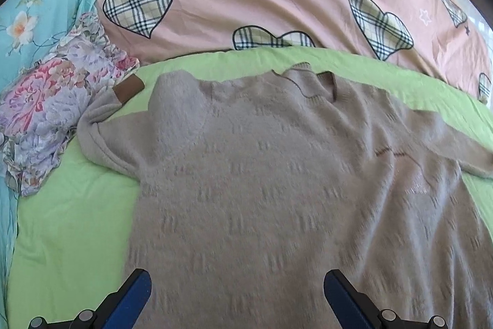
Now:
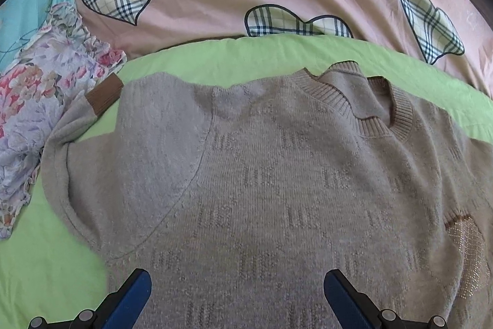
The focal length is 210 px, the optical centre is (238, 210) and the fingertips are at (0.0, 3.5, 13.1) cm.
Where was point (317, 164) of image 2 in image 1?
[277, 121]
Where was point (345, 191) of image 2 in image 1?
[295, 133]
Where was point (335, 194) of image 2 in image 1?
[289, 135]
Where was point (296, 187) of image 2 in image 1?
[264, 133]
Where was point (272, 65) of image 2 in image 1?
[251, 69]
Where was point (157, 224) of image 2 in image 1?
[178, 152]
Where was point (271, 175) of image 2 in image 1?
[248, 128]
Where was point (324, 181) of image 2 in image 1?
[281, 129]
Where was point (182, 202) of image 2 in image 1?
[194, 141]
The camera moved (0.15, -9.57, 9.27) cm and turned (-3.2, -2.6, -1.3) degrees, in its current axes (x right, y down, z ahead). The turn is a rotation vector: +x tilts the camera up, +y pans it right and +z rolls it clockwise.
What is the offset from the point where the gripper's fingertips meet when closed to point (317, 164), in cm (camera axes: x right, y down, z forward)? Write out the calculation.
In image 1: (277, 121)
Lens distortion: too large to triangulate
Depth by eye ~ 15.4 cm
Right of the camera ~ 6.3 cm
Down from the camera ~ -3.6 cm
From the fingertips = (right, down, depth) - fingertips = (6.3, -3.6, 15.4) - (0.0, 3.5, 13.1) = (6.3, -7.1, 2.3) cm
Between the fingers? no
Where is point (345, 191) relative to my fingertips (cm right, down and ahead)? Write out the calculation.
In image 1: (295, 133)
Lens distortion: too large to triangulate
Depth by eye ~ 14.2 cm
Right of the camera ~ 8.0 cm
Down from the camera ~ -1.4 cm
From the fingertips = (right, down, depth) - fingertips = (8.0, -1.4, 14.2) - (0.0, 3.5, 13.1) = (8.0, -4.9, 1.1) cm
Between the fingers? no
